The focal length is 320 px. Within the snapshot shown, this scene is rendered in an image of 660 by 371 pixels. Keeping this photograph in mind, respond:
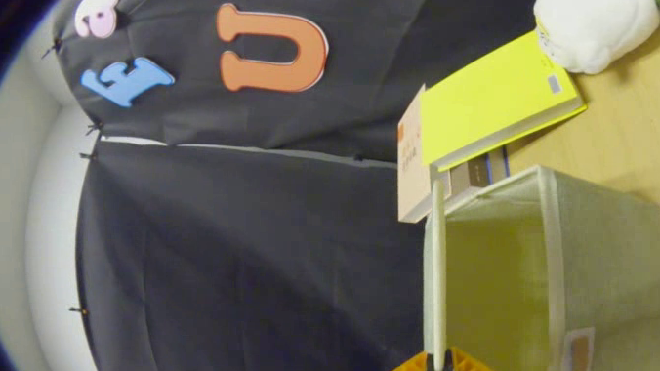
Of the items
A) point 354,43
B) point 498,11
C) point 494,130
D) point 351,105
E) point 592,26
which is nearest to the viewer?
point 592,26

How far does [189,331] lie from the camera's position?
855 millimetres

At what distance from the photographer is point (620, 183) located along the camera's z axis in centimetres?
23.2

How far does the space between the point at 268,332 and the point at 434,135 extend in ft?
2.64

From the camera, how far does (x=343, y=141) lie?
990mm

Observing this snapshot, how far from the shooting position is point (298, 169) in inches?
41.09

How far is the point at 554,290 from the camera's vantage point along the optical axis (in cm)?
13.4

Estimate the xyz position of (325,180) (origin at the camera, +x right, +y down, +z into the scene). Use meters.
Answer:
(-0.016, -0.020, 1.036)

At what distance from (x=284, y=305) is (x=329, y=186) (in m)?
0.45

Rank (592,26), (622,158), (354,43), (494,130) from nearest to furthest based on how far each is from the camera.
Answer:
(592,26)
(622,158)
(494,130)
(354,43)

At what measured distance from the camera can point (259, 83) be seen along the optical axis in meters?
0.81

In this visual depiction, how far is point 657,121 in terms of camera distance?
0.19 metres

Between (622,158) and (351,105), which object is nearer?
(622,158)

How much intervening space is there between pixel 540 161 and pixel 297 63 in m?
0.60

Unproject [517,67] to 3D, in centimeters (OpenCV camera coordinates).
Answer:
(25.1, -21.1, 37.1)

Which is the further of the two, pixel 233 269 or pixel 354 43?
pixel 233 269

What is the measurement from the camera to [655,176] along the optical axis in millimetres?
185

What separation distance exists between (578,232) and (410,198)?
16.76 inches

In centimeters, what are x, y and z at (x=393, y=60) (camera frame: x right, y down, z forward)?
(12.0, -33.3, 66.3)

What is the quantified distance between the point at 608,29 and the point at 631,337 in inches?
13.04

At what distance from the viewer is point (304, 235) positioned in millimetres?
975

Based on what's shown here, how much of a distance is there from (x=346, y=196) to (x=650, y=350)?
931mm
